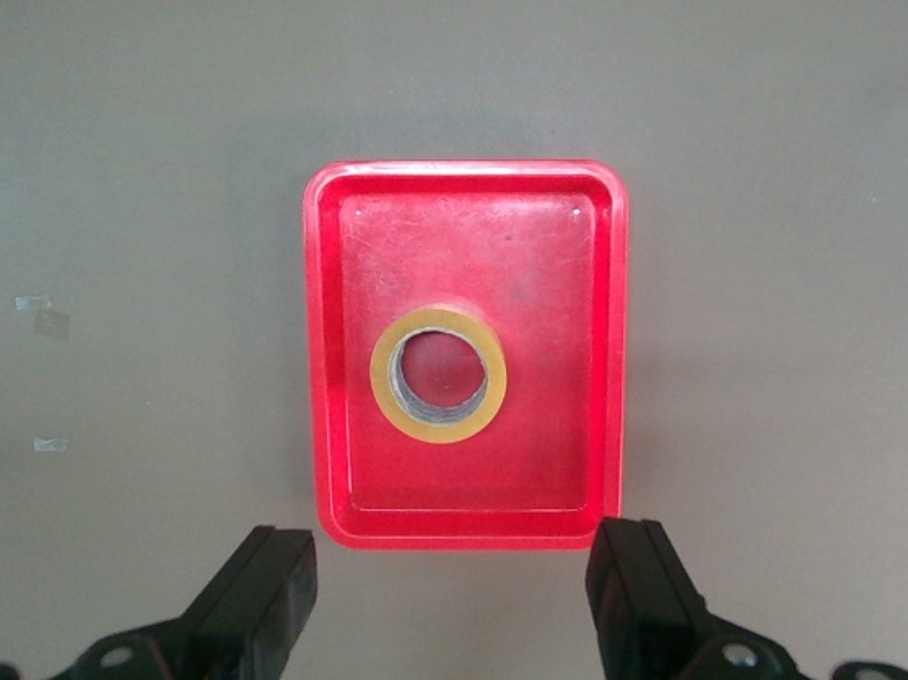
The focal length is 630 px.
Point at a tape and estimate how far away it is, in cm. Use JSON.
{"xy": [425, 422], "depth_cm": 51.9}
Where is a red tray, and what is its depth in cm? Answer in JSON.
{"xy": [502, 248], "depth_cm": 54.3}
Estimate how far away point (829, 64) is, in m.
0.518
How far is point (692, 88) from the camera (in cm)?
52.2
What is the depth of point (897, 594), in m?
0.588
